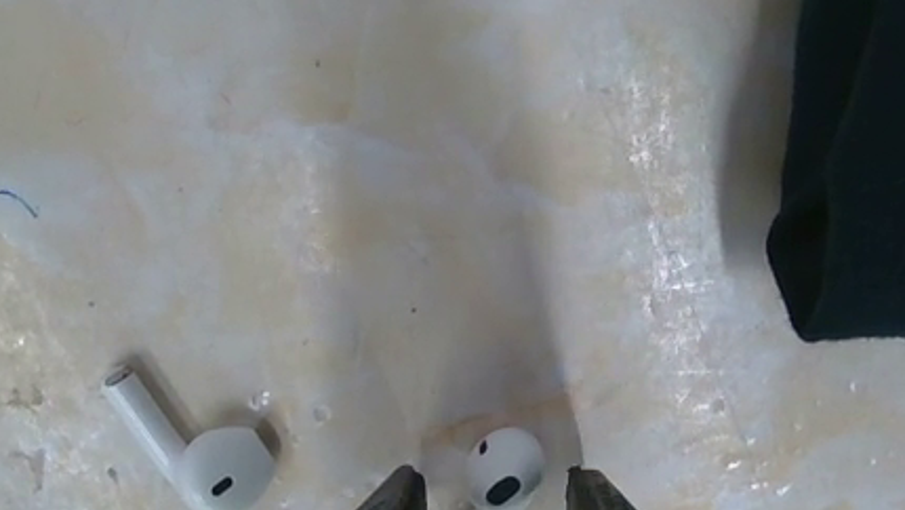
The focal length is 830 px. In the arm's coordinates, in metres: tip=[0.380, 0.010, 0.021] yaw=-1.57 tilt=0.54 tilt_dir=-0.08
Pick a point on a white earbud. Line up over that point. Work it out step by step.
White earbud: pixel (219, 473)
Spot straight below the gripper: (500, 471)
Offset right in the picture ≈ -0.049 m
Offset up in the picture ≈ 0.004 m
Picture right, in the arm's axes = (cos(yaw), sin(yaw)) = (cos(-1.57), sin(-1.57)) = (0.001, -1.000)
Picture up, in the arm's axes = (-sin(yaw), cos(yaw)) = (1.000, 0.001)
Move = offset right * picture right + offset up * picture up = -0.049 * (0.001, -1.000) + 0.004 * (1.000, 0.001) = (0.004, 0.049) m
New position = tip + move = (0.380, 0.010) + (0.004, 0.049) = (0.384, 0.059) m
Length of the move = sqrt(0.004^2 + 0.049^2) = 0.049 m
Lined up already (within 0.02 m)? 0.049 >= 0.02, so no
